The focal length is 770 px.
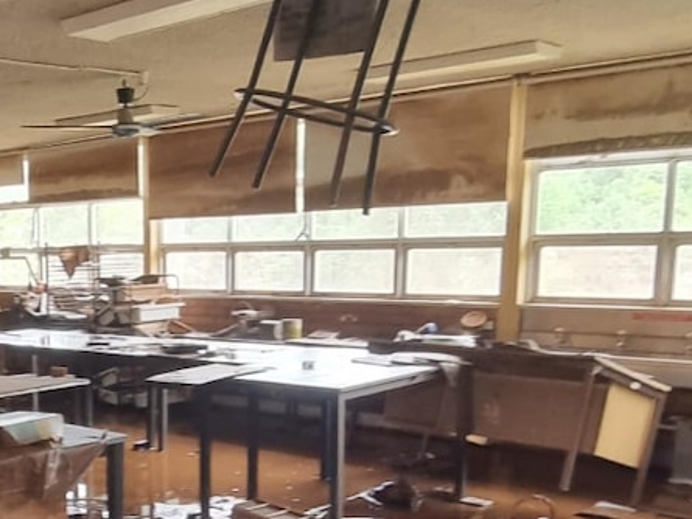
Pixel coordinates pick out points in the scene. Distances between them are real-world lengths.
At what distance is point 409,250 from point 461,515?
240 cm

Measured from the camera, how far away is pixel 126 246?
823 centimetres

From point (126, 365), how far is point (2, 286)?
517cm

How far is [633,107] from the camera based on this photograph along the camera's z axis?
5.19 m

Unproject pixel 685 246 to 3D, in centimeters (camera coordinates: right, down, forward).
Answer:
(220, -10, 530)

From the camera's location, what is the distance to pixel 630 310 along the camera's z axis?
5427mm

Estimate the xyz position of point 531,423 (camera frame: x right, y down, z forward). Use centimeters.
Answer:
(111, 99, 490)

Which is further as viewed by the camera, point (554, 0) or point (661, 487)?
point (661, 487)

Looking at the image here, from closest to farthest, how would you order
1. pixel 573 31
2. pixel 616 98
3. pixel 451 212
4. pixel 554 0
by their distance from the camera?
pixel 554 0 < pixel 573 31 < pixel 616 98 < pixel 451 212

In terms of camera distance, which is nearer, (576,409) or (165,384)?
(165,384)

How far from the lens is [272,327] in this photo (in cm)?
640

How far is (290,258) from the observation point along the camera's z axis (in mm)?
7151

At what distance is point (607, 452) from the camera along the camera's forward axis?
4803mm

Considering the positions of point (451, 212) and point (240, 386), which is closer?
point (240, 386)

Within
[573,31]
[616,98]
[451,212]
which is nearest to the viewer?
[573,31]

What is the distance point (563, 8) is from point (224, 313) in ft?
14.7

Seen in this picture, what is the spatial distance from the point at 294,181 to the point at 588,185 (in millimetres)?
2429

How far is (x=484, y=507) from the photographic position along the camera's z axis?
4.72 m

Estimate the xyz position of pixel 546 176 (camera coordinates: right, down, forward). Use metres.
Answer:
(1.45, -0.61, 5.78)

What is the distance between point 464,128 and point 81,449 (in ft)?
13.1

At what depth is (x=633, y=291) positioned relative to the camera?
18.0 feet

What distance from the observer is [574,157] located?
18.2 feet

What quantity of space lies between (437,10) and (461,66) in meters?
1.11
